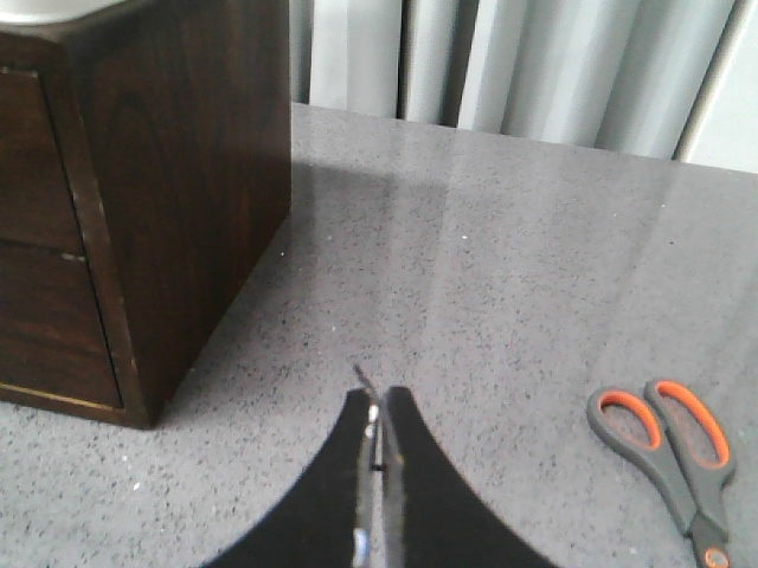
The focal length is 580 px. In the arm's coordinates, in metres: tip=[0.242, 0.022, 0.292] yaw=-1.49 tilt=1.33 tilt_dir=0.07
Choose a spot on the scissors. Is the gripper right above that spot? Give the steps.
Scissors: pixel (688, 479)
Spot straight below the gripper: below the picture
Offset right in the picture ≈ 0.171 m
Offset up in the picture ≈ 0.118 m
Picture right, in the arm's axes = (cos(yaw), sin(yaw)) = (cos(-1.49), sin(-1.49)) = (0.081, -0.997)
Picture up, in the arm's axes = (-sin(yaw), cos(yaw)) = (0.997, 0.081)
Move = offset right × picture right + offset up × picture up = 0.171 × (0.081, -0.997) + 0.118 × (0.997, 0.081) = (0.131, -0.161) m
Target = tip + move = (0.242, 0.022) + (0.131, -0.161) = (0.373, -0.139) m
Length of the move = √(0.131² + (-0.161)²) = 0.208 m
Lined up (within 0.02 m)? 0.208 ≥ 0.02, so no
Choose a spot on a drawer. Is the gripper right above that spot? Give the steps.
Drawer: pixel (38, 215)
Spot straight below the gripper: below the picture
Offset right in the picture ≈ -0.141 m
Offset up in the picture ≈ 0.139 m
Picture right, in the arm's axes = (cos(yaw), sin(yaw)) = (cos(-1.49), sin(-1.49)) = (0.081, -0.997)
Picture up, in the arm's axes = (-sin(yaw), cos(yaw)) = (0.997, 0.081)
Move = offset right × picture right + offset up × picture up = -0.141 × (0.081, -0.997) + 0.139 × (0.997, 0.081) = (0.127, 0.152) m
Target = tip + move = (0.242, 0.022) + (0.127, 0.152) = (0.369, 0.174) m
Length of the move = √(0.127² + 0.152²) = 0.198 m
Lined up (within 0.02 m)? 0.198 ≥ 0.02, so no
